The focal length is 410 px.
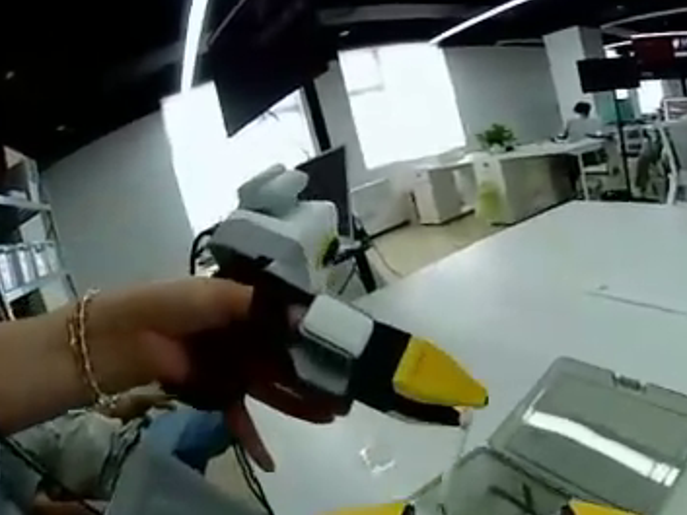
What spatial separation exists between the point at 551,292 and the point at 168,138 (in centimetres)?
453.6

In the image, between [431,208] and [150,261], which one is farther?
[431,208]

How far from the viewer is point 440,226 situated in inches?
188.22

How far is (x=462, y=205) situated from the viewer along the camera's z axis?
4.886 meters

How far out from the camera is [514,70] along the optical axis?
5.615 meters

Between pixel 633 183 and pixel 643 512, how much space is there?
4.725m

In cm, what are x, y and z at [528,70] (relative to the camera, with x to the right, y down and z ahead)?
(270.2, -315.3, 567.1)

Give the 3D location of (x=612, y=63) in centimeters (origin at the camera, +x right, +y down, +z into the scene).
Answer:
(230.0, -198.5, 294.8)

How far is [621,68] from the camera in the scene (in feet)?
9.511

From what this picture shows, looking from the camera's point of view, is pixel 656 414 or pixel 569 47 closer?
pixel 656 414

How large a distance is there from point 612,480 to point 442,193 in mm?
4791

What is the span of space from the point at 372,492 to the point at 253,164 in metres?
4.493

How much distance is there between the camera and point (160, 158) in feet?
13.764

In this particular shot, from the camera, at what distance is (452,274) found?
900mm

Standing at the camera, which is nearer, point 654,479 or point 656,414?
point 654,479

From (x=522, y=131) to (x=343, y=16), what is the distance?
127.78 inches

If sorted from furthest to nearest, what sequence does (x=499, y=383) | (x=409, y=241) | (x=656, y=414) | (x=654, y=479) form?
(x=409, y=241)
(x=499, y=383)
(x=656, y=414)
(x=654, y=479)

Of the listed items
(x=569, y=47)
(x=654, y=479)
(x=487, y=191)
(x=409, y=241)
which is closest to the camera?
(x=654, y=479)

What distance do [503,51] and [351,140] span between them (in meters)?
2.939

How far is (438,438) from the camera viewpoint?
1.332 feet

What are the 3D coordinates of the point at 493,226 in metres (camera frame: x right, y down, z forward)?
(1.537, -0.347, 4.053)

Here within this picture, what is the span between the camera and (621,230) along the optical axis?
2.706 feet

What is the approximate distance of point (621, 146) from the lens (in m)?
3.255
